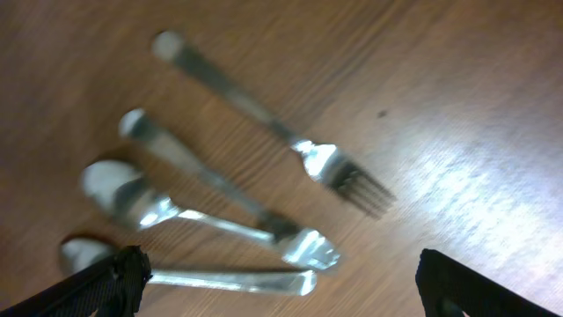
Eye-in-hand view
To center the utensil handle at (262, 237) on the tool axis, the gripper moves 0.5 inches left and 2.8 inches down.
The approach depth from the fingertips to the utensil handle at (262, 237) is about 3.9 inches.
